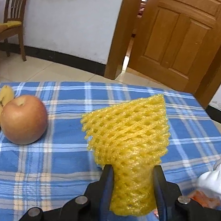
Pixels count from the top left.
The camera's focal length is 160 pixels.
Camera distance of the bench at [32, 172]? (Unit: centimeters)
Around 18.3 cm.
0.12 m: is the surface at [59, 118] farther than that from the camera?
Yes
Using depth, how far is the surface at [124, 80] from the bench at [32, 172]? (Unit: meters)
My estimate is 1.412 m.
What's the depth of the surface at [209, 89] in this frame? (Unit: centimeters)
118.3 cm.
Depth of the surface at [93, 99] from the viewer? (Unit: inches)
About 12.5 in.
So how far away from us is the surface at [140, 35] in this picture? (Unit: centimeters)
It's 149.6 cm away.
